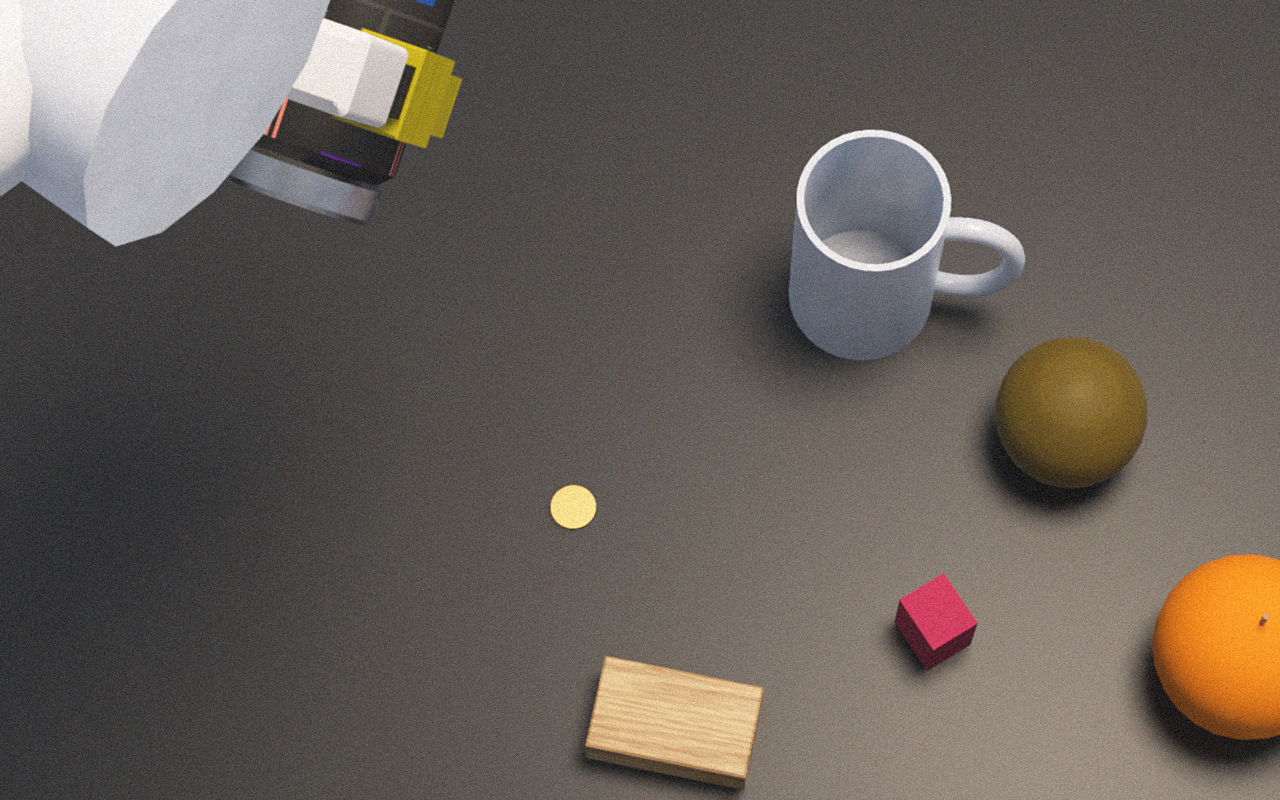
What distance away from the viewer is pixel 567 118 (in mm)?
1427

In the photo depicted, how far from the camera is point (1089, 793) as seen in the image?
1312mm

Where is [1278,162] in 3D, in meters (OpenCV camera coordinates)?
(0.298, -0.111, 1.414)

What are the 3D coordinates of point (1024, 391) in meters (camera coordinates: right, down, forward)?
(0.167, -0.004, 1.315)

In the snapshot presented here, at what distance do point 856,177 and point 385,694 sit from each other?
309mm

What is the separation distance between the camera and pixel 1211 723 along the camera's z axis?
1280 millimetres

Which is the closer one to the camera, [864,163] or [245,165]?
[245,165]

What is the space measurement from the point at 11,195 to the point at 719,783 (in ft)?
1.42

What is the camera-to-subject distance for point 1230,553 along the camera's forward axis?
4.425ft

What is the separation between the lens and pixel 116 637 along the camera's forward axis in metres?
1.34

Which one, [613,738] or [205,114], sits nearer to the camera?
[205,114]

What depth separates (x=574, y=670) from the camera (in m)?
1.33

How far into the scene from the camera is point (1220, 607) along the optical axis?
1.27 metres

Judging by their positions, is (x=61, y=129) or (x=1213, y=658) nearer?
(x=61, y=129)

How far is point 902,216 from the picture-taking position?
1371 millimetres

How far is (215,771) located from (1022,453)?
0.38 m

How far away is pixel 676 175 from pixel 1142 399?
246mm
